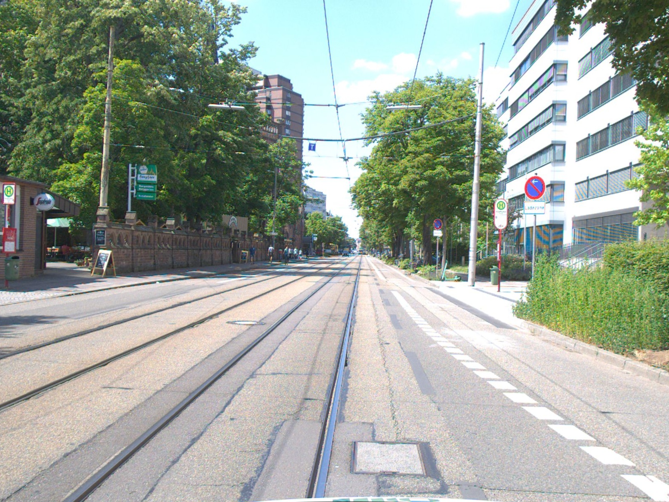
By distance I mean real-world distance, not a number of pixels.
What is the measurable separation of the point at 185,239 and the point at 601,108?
2995 centimetres

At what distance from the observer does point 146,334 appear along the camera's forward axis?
1190 centimetres

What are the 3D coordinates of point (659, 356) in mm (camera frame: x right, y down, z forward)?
(4894, 1516, 10078)

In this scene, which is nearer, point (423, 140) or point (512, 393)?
point (512, 393)

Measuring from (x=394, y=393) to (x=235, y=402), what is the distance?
1760 mm

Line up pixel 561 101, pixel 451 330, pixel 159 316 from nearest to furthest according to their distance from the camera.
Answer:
pixel 451 330 < pixel 159 316 < pixel 561 101

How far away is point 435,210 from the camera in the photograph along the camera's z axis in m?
41.5

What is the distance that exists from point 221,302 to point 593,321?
10.5 meters

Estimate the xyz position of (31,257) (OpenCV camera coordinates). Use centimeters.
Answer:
(-1136, 21, 2563)

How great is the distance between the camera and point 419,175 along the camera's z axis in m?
38.4

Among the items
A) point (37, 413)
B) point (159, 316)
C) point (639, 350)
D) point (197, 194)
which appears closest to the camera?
point (37, 413)

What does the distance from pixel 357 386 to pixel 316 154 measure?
24.3 metres

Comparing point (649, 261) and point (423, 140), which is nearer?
point (649, 261)

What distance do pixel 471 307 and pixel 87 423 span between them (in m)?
16.4

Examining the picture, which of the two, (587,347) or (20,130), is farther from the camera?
(20,130)

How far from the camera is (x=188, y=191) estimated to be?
49296 mm

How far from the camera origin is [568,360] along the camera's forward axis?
1050 cm

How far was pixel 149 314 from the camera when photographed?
1539 centimetres

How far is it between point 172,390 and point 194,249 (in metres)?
39.0

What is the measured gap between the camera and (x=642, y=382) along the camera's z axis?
352 inches

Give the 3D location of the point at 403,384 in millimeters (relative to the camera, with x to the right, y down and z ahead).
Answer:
(800, 1479, 7857)

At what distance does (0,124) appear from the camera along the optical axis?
52.6m

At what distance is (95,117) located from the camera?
113ft
